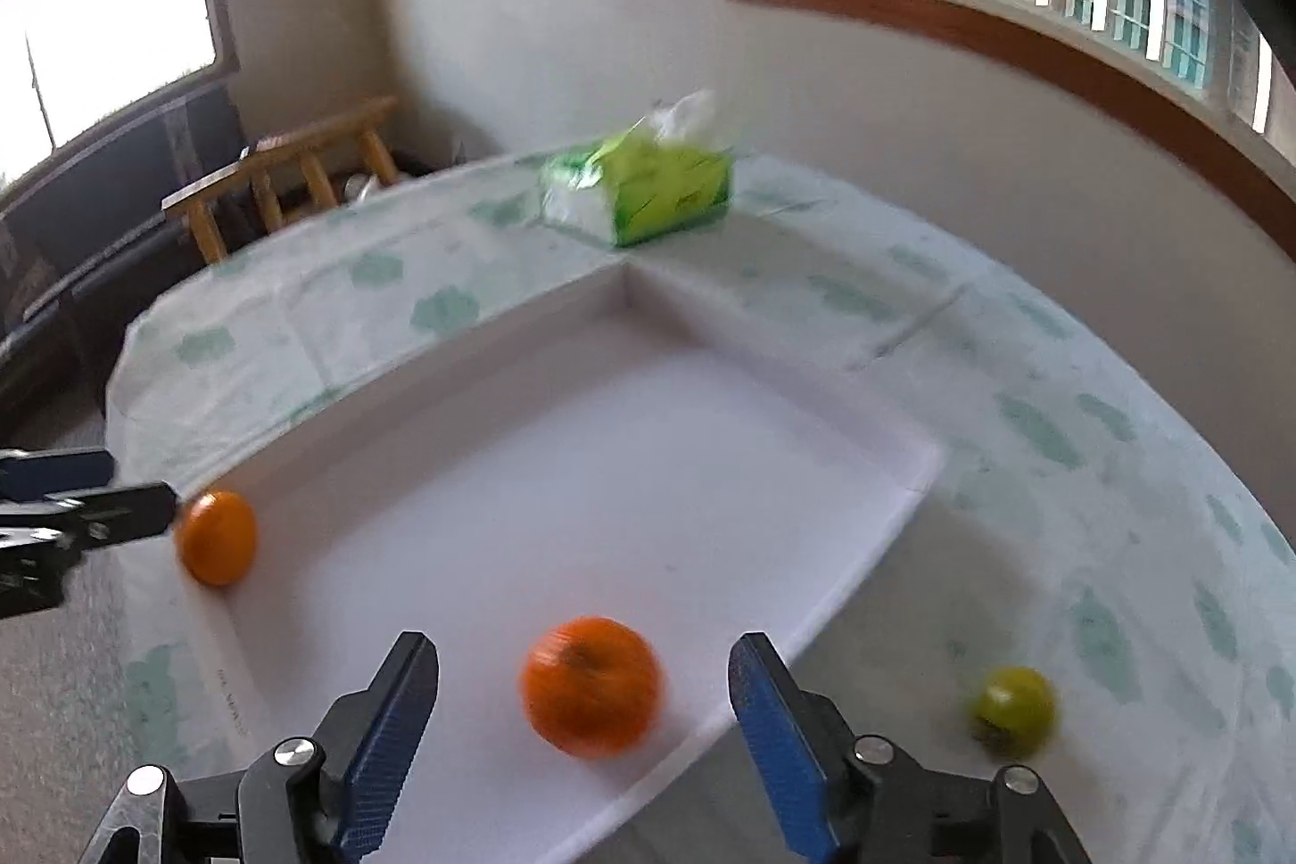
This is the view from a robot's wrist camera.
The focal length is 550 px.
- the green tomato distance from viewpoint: 132 millimeters
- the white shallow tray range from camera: 265 millimeters
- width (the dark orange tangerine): 41 millimeters
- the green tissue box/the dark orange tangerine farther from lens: the green tissue box
